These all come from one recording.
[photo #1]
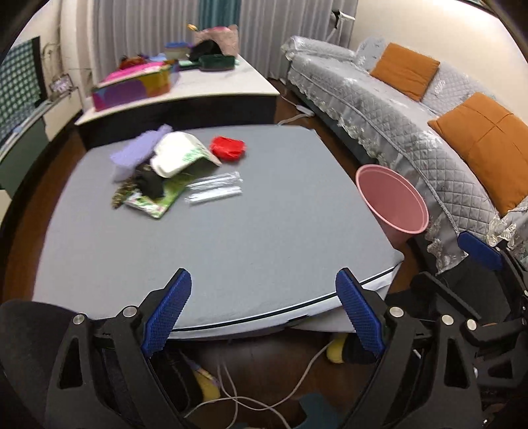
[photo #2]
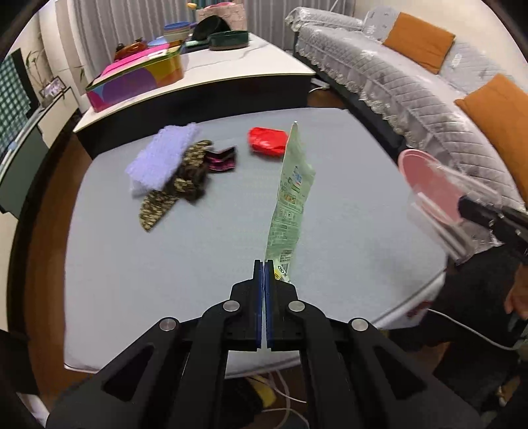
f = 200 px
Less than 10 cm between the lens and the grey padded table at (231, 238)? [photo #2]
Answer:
no
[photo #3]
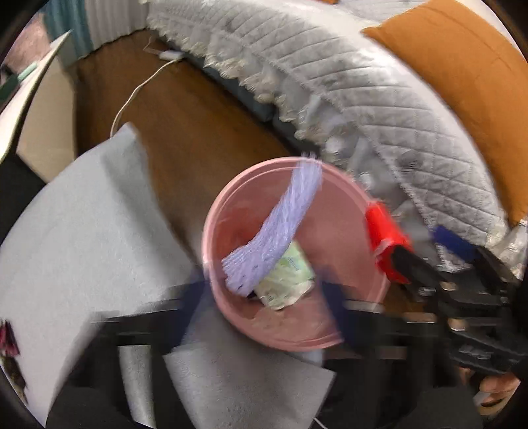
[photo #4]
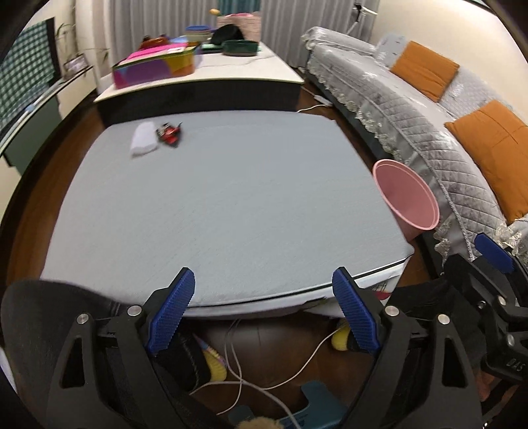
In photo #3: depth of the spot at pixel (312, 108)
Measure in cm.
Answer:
38.8 cm
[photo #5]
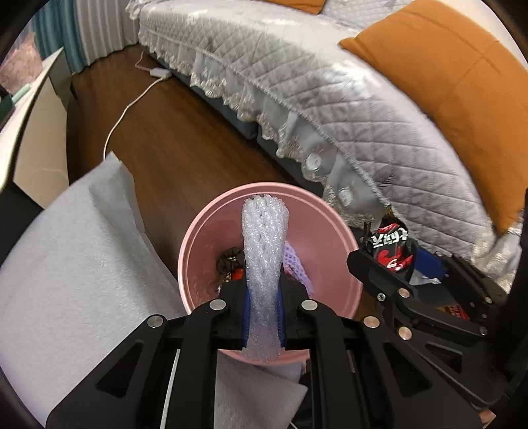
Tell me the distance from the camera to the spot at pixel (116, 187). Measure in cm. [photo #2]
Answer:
31.9 cm
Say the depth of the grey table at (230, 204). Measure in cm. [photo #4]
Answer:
31.9 cm
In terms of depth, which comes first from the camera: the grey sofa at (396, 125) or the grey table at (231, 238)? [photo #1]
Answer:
the grey table
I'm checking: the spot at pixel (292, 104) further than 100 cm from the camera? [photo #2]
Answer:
no
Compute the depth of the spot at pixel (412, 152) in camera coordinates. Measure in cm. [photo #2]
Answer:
44.3 cm
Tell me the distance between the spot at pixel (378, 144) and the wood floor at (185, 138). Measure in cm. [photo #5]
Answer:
61.5 cm
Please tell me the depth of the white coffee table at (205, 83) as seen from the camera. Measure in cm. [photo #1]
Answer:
49.5 cm
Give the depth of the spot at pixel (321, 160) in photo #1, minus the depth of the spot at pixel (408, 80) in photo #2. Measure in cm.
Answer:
-7.1 cm
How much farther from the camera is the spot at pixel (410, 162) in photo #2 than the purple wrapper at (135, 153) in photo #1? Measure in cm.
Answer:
14.2 cm
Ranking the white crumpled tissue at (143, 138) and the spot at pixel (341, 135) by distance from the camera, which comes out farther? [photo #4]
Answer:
the spot at pixel (341, 135)
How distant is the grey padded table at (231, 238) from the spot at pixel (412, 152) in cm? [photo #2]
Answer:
53.6 cm
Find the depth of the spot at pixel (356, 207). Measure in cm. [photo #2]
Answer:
30.2 cm
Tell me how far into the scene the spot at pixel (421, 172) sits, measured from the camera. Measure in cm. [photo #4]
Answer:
60.2 cm
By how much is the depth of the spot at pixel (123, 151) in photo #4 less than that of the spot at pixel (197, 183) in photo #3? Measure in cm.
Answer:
17.2 cm
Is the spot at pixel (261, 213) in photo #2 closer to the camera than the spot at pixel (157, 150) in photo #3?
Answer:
yes
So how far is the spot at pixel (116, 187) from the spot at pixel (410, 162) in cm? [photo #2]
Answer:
73.9 cm
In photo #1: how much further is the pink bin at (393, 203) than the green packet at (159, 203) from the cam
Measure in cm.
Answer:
26.9 cm
